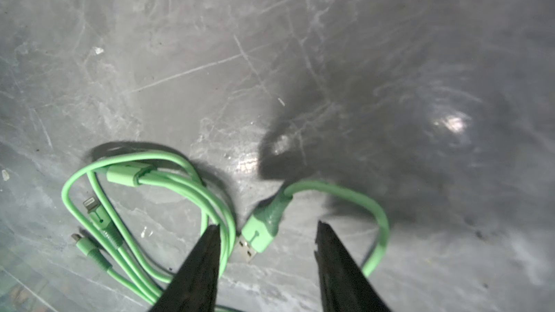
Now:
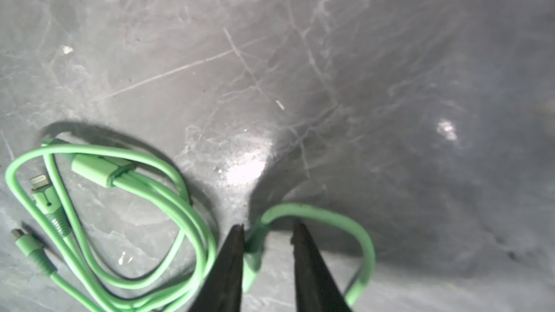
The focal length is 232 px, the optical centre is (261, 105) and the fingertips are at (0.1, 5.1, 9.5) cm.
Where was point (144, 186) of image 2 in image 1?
[164, 178]
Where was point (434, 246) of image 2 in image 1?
[413, 225]
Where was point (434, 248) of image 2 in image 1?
[413, 228]
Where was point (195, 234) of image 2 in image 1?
[213, 212]
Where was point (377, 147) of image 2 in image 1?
[364, 139]
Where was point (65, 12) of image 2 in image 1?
[97, 18]
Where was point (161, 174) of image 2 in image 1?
[178, 168]
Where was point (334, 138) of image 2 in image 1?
[327, 131]
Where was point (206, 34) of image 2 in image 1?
[218, 40]
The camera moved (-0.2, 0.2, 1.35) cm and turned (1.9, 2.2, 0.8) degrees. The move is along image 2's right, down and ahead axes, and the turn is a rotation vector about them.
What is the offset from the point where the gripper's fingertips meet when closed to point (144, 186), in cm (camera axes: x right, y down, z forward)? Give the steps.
Match in image 1: (164, 178)
Lens distortion: small
Without the rotation = (164, 178) rotated by (-1.9, -2.2, -0.8) degrees = (153, 189)
Shift in x = 153 - 144 = 9 px, too small to triangulate
Depth by eye ~ 10.4 cm
Right of the camera ~ -5.3 cm
Down from the camera ~ 3.4 cm
From the fingertips = (right, down, depth) - fingertips = (-5.3, 3.4, 10.4) - (0.1, 5.1, 9.5) = (-5.4, -1.7, 0.9) cm
Between the fingers? no
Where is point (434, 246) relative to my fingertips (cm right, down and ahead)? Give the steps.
Match in image 1: (413, 225)
Lens distortion: small
Without the rotation = (413, 225) rotated by (-1.9, -2.2, -0.8) degrees = (405, 230)
Shift in x = 405 - 434 = -29 px
Pixels from centre = 405 - 261 = 144 px
Depth = (focal length * move right - pixels from centre * move ahead) / shift = (232 * (-0.2) - 144 * 1.35) / (-29) = (-46.4 - 194.4) / (-29) = -240.8 / (-29) = 8.3 cm
Right of the camera ~ 6.2 cm
Down from the camera ~ 4.7 cm
From the fingertips = (right, down, depth) - fingertips = (6.2, 4.7, 8.3) - (0.1, 5.1, 9.5) = (6.1, -0.4, -1.2) cm
Between the fingers? no
